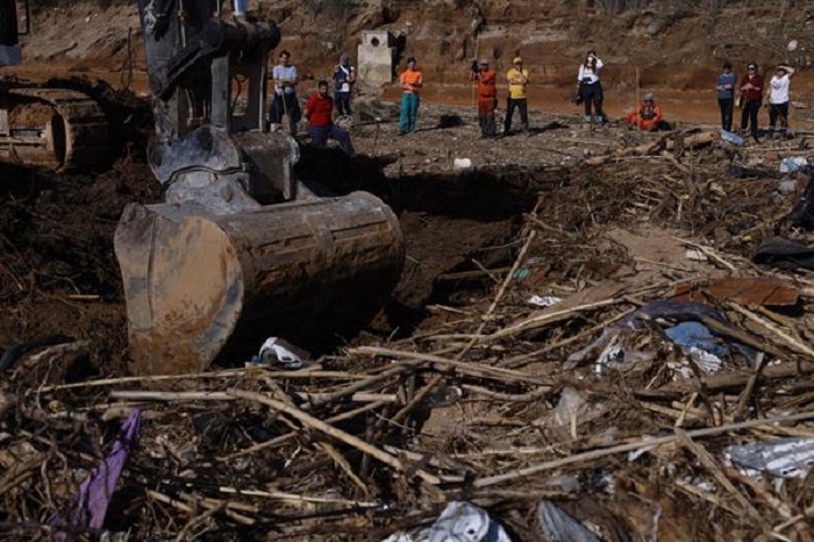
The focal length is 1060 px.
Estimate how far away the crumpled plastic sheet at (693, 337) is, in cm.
550.0
